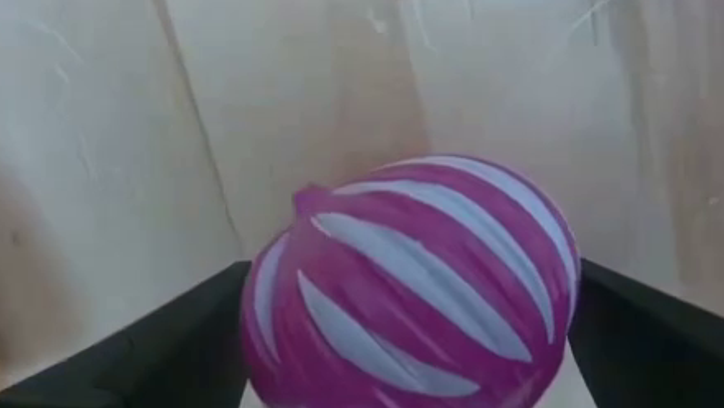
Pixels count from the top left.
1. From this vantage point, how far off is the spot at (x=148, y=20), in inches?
Maybe 4.1 inches.
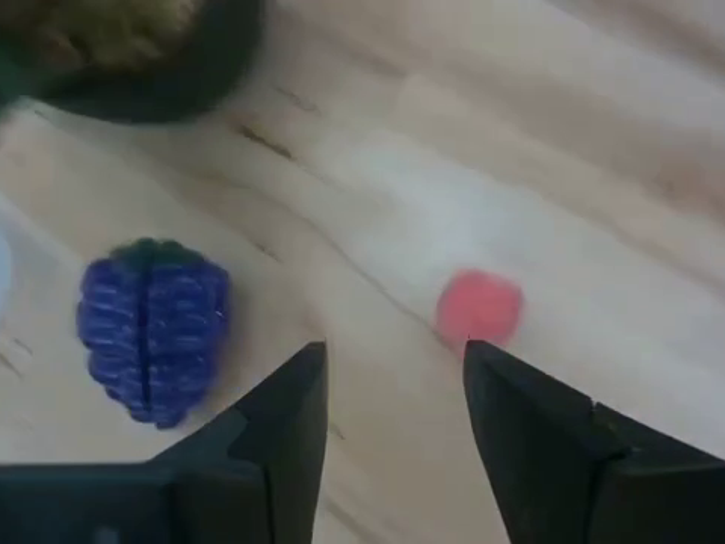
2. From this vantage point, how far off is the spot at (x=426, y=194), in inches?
Maybe 7.1 inches.
